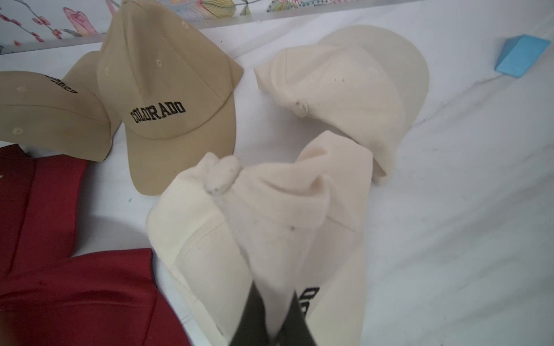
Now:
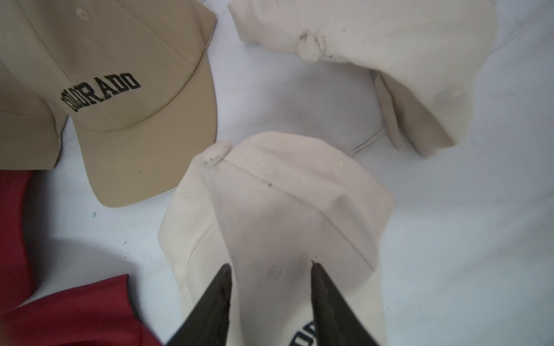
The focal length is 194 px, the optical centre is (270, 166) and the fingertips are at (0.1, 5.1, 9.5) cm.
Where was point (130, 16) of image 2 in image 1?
[188, 66]
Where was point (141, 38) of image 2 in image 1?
[192, 81]
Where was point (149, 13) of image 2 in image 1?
[200, 66]
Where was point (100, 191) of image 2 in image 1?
[138, 182]
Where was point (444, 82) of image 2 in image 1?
[371, 138]
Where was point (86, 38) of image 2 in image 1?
[157, 77]
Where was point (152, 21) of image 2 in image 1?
[201, 71]
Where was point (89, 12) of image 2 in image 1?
[163, 61]
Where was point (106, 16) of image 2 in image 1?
[173, 65]
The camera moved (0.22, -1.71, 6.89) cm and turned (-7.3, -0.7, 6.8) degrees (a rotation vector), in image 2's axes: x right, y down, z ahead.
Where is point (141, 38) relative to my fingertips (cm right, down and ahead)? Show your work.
Match in image 1: (192, 81)
Lens distortion: small
With the camera's turn undone = (192, 81) rotated by (7.3, 0.7, -6.8) degrees = (178, 61)
Disparity in x = 178 - 141 = 37 px
Pixels from centre = 178 - 270 = -92 px
Depth = (focal length · move right - pixels from centre · move ahead) / disparity = (194 · 0.22 - (-92) · 6.89) / 37 = (42.68 - (-633.88)) / 37 = 676.56 / 37 = 18.3 cm
Right of the camera ≈ -12.2 cm
Down from the camera ≈ -11.2 cm
From the fingertips = (right, down, depth) - fingertips = (-12.2, -11.2, 18.3) - (0.1, 5.1, 9.5) = (-12.3, -16.3, 8.8) cm
If I closed now, would that point be between the fingertips? no
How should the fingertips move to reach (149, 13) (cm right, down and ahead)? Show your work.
Match in image 1: (200, 66)
Lens distortion: small
With the camera's turn undone = (200, 66) rotated by (7.3, 0.7, -6.8) degrees = (184, 43)
Disparity in x = 184 - 149 = 35 px
Pixels from centre = 184 - 270 = -86 px
Depth = (focal length · move right - pixels from centre · move ahead) / disparity = (194 · 0.22 - (-86) · 6.89) / 35 = (42.68 - (-592.54)) / 35 = 635.22 / 35 = 18.1 cm
Right of the camera ≈ -11.3 cm
Down from the camera ≈ -13.3 cm
From the fingertips = (right, down, depth) - fingertips = (-11.3, -13.3, 18.1) - (0.1, 5.1, 9.5) = (-11.4, -18.4, 8.6) cm
If I closed now, would that point be between the fingertips? no
